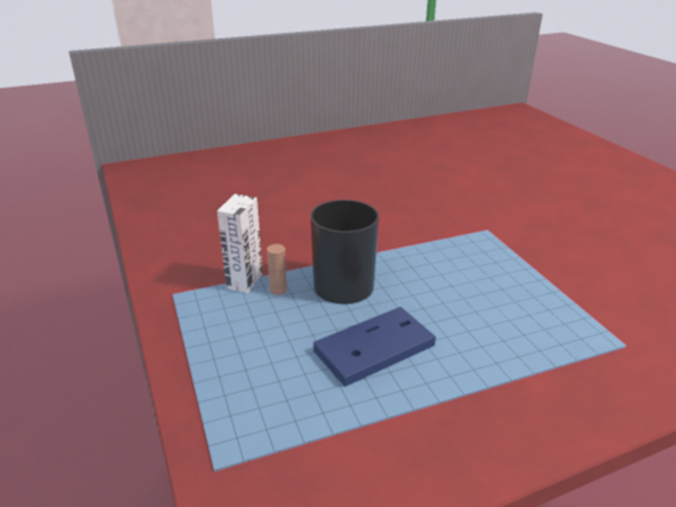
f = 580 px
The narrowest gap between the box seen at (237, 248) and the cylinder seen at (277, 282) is 0.022m.
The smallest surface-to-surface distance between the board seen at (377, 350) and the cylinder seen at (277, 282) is 0.105m.
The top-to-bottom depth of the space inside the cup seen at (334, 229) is 0.096m.
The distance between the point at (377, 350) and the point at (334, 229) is 0.175m.
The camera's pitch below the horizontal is 32°.
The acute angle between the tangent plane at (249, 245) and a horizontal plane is 90°.
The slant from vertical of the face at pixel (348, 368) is 89°.
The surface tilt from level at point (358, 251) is 89°.
